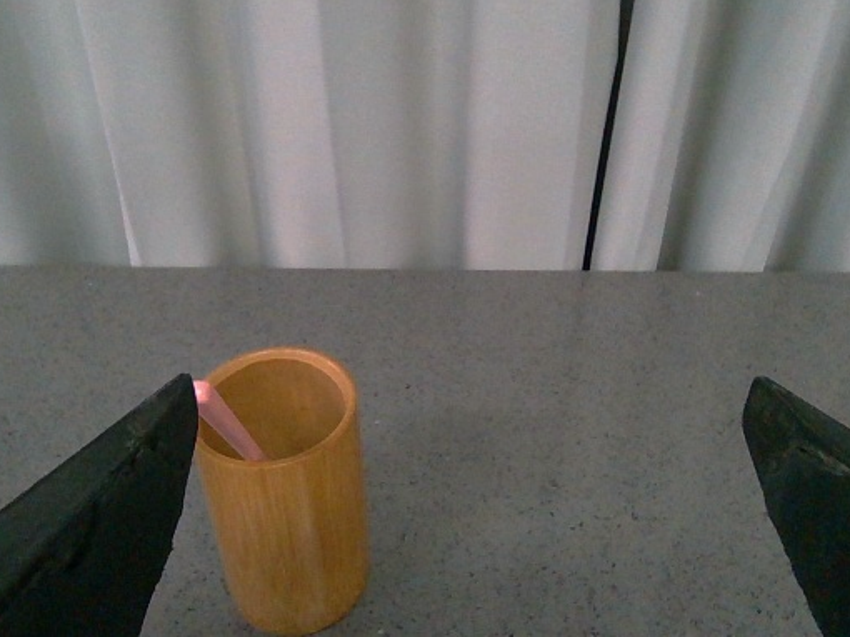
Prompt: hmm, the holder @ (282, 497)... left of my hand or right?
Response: Left.

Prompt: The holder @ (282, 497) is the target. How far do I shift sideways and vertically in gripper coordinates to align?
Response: Left by 6.0 cm, down by 16.5 cm.

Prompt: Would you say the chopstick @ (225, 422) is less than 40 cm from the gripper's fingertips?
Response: Yes.

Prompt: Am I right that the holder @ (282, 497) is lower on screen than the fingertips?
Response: Yes.

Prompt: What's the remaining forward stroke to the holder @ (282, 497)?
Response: 11.5 cm.

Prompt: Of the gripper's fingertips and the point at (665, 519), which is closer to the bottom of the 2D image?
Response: The point at (665, 519).

